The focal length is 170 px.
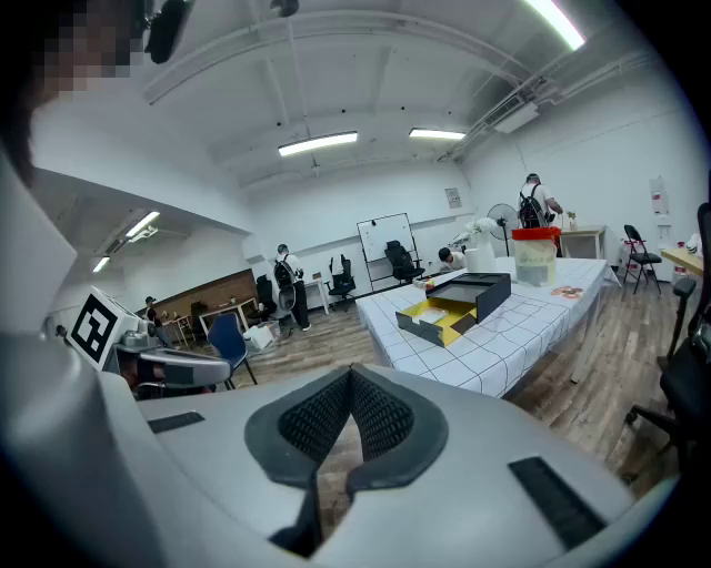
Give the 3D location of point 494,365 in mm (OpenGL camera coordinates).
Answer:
(270, -164, -246)

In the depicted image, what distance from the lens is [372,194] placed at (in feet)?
12.299

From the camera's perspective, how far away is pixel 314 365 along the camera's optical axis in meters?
1.744

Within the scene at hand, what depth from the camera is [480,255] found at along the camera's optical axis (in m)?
0.636

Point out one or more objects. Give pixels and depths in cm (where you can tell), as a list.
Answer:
- red lid [536, 234]
- container [456, 307]: 51.3 cm

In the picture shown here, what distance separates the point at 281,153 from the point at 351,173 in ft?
6.358

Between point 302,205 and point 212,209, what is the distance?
1970 mm

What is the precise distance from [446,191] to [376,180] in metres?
1.964

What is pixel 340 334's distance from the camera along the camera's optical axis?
2.409 metres

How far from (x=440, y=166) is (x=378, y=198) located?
217.4cm

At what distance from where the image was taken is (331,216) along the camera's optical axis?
3.711m

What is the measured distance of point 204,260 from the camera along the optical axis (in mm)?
3238

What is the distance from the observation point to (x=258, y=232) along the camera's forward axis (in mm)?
3568

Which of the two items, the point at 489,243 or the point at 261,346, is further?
the point at 261,346

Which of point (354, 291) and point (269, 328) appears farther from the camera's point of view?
point (354, 291)

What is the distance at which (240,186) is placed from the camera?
9.941 ft

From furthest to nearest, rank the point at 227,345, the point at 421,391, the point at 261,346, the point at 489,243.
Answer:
the point at 261,346 > the point at 227,345 > the point at 489,243 > the point at 421,391

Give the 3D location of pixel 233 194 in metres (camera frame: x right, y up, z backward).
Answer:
(-2.412, 1.723, -2.733)
